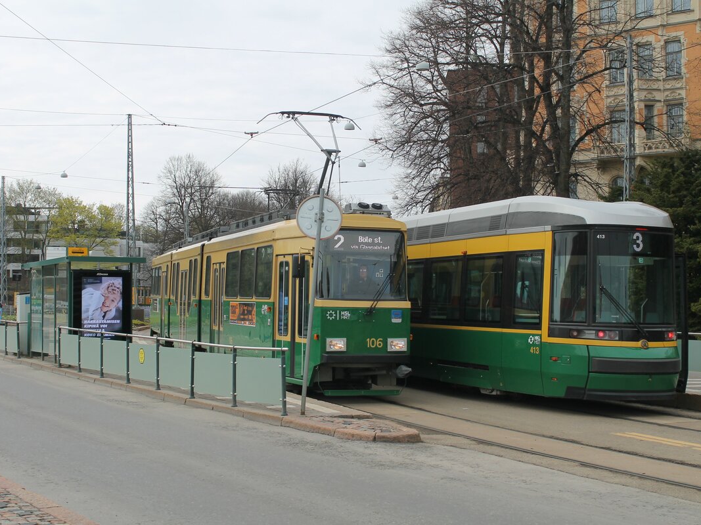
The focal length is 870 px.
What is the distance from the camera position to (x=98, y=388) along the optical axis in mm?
16839

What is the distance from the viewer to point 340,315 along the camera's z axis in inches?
564

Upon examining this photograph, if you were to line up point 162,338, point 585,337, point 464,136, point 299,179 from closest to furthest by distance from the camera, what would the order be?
1. point 585,337
2. point 162,338
3. point 464,136
4. point 299,179

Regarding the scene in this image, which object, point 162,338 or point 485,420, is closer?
point 485,420

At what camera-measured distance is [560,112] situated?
33.2 metres

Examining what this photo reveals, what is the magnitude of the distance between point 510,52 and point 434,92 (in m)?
3.05

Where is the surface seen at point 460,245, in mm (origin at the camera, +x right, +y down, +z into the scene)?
(2032, -310, 16196)

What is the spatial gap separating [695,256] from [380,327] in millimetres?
14203

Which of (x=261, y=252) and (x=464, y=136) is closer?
(x=261, y=252)

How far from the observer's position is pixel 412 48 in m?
32.1

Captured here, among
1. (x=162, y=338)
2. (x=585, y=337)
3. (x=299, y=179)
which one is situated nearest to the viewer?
(x=585, y=337)

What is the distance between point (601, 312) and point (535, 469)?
474 cm

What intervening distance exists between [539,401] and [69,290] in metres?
12.1

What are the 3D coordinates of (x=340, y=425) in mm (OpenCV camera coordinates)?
(-126, 2083, 11148)

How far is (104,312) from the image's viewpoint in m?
22.2

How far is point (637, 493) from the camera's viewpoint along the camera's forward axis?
315 inches

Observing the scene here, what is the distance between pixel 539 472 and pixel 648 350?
5.12m

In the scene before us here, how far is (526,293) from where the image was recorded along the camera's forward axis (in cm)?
1416

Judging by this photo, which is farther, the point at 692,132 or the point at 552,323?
the point at 692,132

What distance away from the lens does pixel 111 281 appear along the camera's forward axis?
2241 centimetres

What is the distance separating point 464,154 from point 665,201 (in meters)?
7.93

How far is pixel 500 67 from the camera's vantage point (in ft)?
102

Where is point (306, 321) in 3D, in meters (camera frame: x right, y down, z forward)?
(-0.74, 0.99, 14.75)
